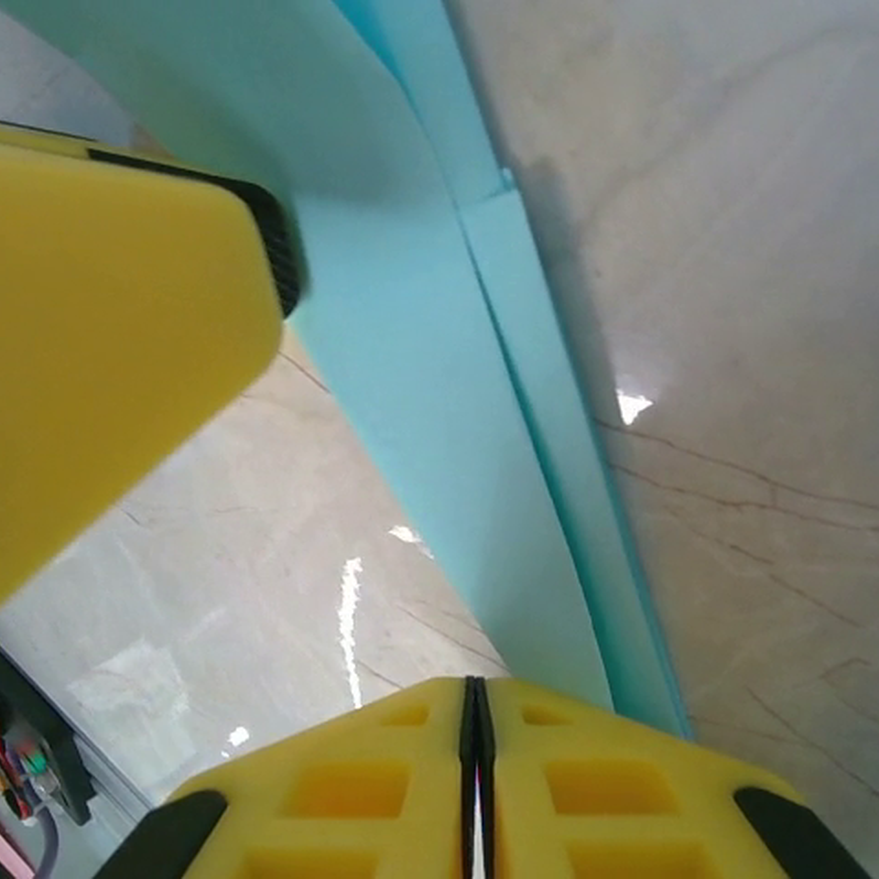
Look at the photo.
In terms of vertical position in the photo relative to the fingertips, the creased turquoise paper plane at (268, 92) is further up.
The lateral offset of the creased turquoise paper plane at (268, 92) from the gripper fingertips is 0.02 m to the left.
